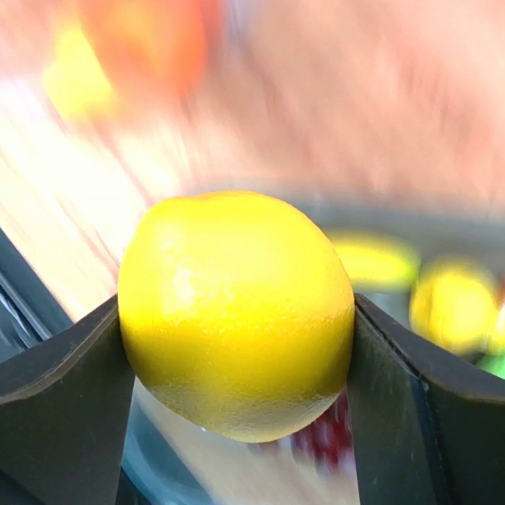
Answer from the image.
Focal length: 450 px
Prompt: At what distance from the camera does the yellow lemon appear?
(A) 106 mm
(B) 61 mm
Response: A

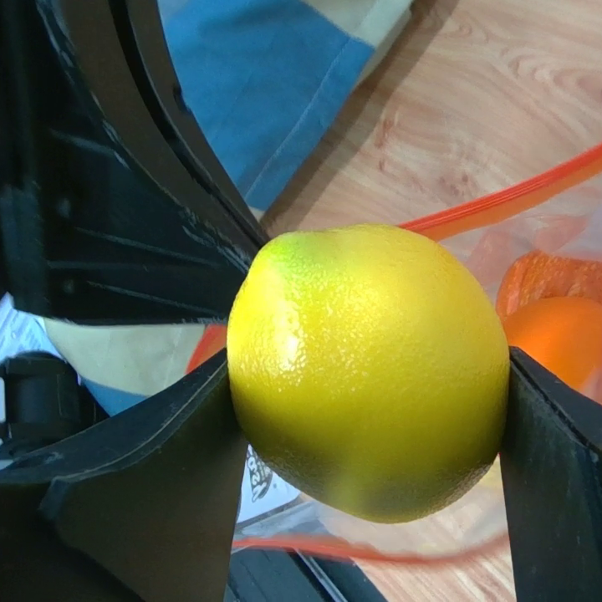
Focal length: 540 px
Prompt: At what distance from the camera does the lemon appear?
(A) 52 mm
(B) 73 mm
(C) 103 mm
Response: C

